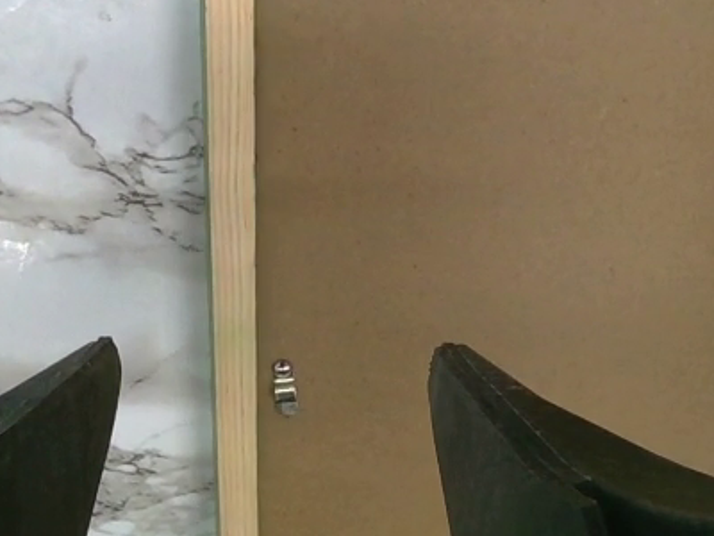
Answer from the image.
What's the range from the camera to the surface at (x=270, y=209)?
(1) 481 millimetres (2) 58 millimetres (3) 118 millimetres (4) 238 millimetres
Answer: (4)
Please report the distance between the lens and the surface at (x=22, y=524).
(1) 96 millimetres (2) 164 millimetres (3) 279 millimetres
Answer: (1)
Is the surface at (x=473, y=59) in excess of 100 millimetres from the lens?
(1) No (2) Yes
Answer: (2)
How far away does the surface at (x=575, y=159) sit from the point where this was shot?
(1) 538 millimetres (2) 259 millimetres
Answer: (2)
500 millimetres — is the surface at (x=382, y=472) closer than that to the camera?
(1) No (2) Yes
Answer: (2)
